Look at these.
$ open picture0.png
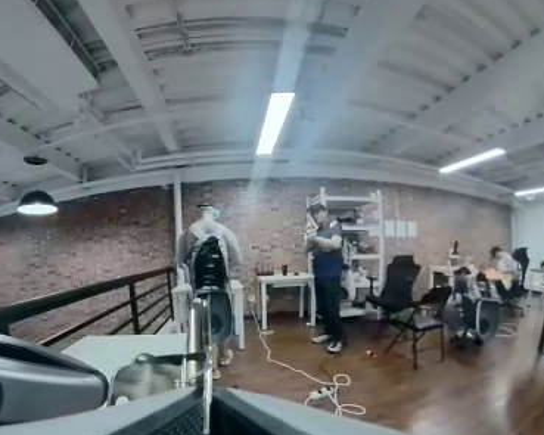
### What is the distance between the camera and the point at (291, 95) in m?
Roughly 1.83m

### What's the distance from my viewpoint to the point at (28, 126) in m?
Roughly 1.75m

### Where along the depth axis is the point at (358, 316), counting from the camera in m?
Roughly 3.35m

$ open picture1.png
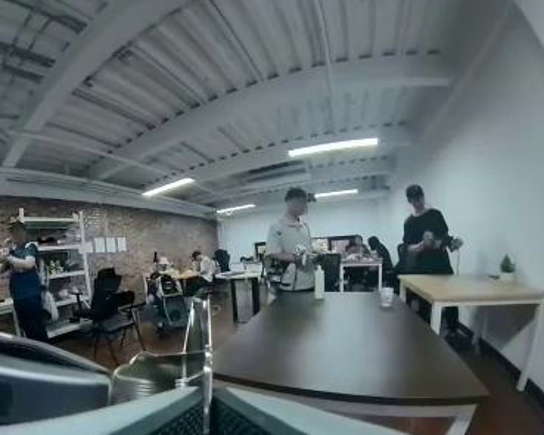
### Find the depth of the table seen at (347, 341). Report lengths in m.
Roughly 0.72m

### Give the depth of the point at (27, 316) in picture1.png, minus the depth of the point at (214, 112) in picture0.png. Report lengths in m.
-1.51m

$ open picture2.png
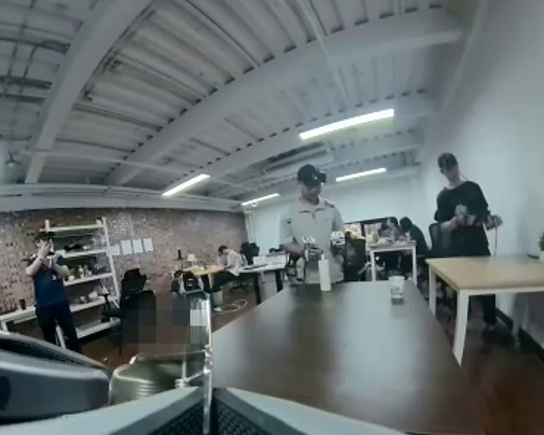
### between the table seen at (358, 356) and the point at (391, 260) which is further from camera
The point at (391, 260)

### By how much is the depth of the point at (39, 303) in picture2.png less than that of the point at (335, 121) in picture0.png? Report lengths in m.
1.95m

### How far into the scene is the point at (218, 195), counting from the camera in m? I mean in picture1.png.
Roughly 5.51m

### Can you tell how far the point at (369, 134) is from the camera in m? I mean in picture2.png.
Roughly 4.88m

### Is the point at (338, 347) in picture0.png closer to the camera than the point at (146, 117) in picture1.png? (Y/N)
Y

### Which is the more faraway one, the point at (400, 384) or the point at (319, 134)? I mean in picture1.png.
The point at (319, 134)

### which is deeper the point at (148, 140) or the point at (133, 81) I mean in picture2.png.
The point at (148, 140)

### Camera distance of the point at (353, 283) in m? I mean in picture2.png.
Roughly 1.34m

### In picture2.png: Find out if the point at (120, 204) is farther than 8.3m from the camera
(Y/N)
N

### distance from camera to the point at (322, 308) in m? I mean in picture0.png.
Roughly 2.43m

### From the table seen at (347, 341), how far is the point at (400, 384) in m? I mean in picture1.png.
Roughly 0.29m

